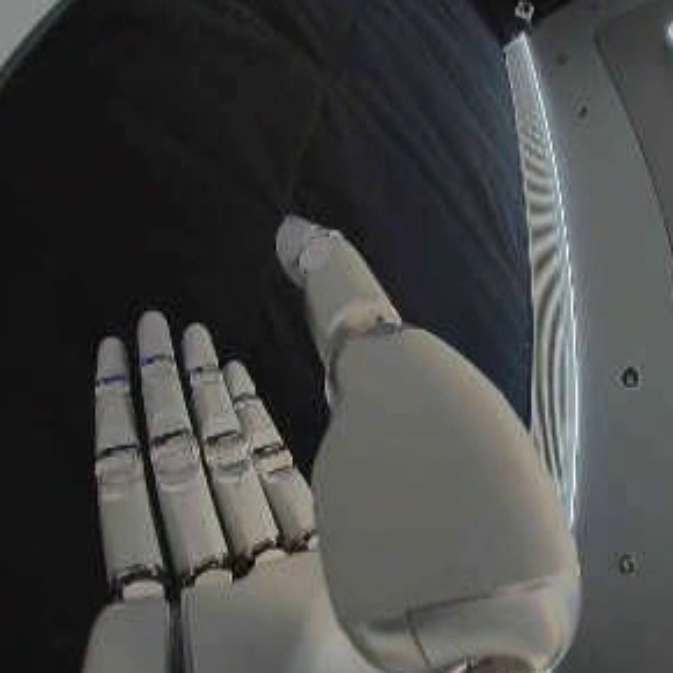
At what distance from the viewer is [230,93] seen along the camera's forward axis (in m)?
0.579

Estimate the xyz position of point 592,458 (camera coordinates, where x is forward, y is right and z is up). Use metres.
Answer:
(1.148, 1.248, -0.453)

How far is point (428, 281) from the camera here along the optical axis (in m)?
0.913

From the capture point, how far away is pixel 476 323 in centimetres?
106.7

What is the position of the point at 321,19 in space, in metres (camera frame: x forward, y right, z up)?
(0.748, -0.047, 0.756)

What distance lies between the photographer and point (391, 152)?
86.8cm

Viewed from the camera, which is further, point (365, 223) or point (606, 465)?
point (606, 465)

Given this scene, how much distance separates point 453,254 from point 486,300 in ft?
0.784

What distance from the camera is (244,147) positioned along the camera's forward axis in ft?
1.958

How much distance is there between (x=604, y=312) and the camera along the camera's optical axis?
3.999 feet

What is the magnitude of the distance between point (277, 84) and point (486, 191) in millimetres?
980

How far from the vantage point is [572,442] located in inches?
48.69

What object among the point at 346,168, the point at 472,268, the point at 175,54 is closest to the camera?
the point at 175,54

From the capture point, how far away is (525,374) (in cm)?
132.6

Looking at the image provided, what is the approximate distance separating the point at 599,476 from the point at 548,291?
2.640ft

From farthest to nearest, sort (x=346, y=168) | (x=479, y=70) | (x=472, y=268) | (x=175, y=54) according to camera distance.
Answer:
(x=479, y=70) > (x=472, y=268) > (x=346, y=168) > (x=175, y=54)

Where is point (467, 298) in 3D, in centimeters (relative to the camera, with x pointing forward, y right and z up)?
(103.9, 46.2, 11.2)

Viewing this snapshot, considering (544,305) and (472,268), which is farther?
(544,305)

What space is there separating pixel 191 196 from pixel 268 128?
22.4cm

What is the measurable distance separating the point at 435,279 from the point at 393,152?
0.340 metres

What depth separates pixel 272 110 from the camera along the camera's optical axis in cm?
64.1

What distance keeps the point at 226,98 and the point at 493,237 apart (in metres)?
1.110
